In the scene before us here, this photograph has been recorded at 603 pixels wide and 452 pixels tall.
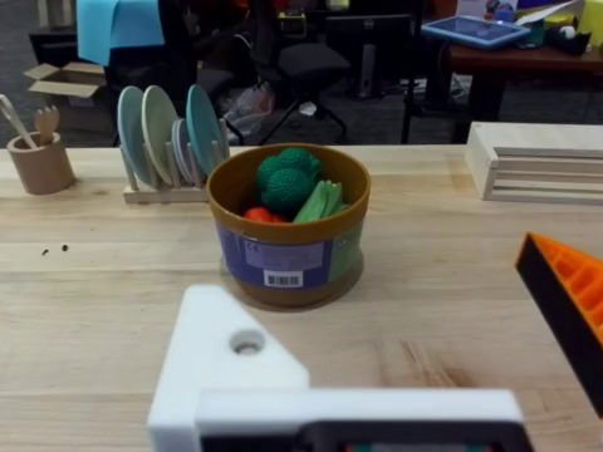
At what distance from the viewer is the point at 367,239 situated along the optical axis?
483 millimetres

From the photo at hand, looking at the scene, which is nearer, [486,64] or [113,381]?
[113,381]

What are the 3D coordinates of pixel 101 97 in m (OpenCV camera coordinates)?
(-1.170, -0.752, 2.698)

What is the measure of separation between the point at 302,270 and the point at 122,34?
5.496 feet

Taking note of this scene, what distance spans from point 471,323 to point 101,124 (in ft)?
9.28

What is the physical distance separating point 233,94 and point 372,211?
2655 mm

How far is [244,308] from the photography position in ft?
1.32

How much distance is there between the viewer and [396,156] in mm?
635

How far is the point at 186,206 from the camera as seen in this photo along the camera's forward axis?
0.54 meters

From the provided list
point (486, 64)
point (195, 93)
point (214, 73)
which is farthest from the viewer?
point (214, 73)

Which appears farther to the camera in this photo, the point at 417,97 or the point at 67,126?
the point at 417,97

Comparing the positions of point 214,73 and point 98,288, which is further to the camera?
point 214,73

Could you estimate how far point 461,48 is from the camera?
4.676 ft

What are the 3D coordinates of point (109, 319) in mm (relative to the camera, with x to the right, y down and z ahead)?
(-165, 81, 395)

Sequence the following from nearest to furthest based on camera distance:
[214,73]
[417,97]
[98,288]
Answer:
[98,288], [214,73], [417,97]

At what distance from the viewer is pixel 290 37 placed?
276.2 cm

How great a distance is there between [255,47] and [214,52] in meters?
0.64

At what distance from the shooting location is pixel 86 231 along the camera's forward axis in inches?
19.78

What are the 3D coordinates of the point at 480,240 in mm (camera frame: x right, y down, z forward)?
(188, 15, 477)

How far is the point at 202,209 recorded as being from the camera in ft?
1.75

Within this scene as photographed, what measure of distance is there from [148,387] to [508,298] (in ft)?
1.02

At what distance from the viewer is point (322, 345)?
368 mm

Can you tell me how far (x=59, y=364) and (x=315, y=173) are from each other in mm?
264
